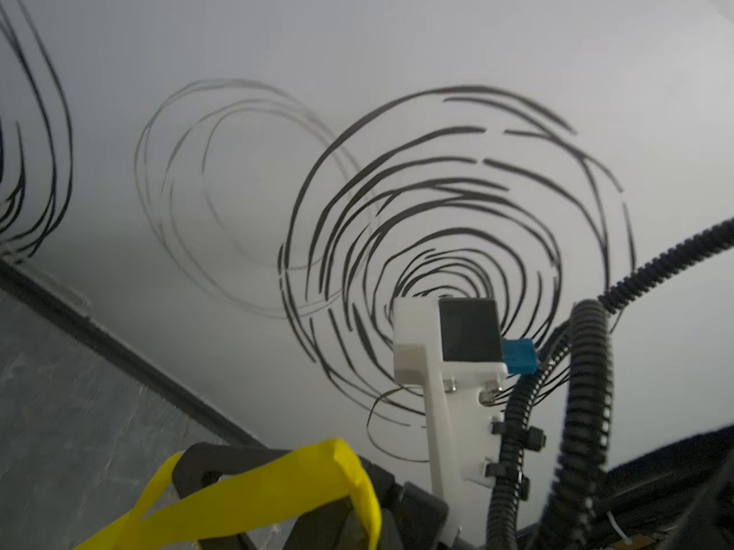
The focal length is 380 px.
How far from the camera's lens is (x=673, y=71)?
0.867 ft

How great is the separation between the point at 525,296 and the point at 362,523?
0.300 m

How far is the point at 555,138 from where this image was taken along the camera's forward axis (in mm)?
286

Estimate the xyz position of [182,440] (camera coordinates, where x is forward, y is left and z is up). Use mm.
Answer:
(347, 172, -146)

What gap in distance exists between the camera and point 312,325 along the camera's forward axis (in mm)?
374

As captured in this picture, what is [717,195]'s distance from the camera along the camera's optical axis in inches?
11.68

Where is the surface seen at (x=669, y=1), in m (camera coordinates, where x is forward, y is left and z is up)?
(0.249, -0.186, 0.156)

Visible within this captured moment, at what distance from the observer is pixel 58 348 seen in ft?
1.049

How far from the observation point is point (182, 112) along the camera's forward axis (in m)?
0.298

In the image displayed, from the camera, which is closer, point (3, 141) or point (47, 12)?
point (47, 12)

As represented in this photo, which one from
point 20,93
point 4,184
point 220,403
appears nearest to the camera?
point 20,93

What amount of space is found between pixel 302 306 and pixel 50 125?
239 mm

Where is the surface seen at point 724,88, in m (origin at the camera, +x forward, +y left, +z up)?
(0.267, -0.240, 0.116)

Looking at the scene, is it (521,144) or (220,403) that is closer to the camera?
(521,144)

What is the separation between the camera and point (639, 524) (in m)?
0.431

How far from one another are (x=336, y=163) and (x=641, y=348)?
0.324m

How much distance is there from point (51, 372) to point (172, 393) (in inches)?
4.19

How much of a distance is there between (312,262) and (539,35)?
0.225 m

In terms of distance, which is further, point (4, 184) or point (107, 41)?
point (4, 184)

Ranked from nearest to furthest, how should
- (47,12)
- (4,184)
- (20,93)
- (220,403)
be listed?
1. (47,12)
2. (20,93)
3. (4,184)
4. (220,403)

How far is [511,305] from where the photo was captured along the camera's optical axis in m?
0.348

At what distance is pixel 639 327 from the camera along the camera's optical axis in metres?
0.350

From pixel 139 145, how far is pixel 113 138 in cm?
2.1
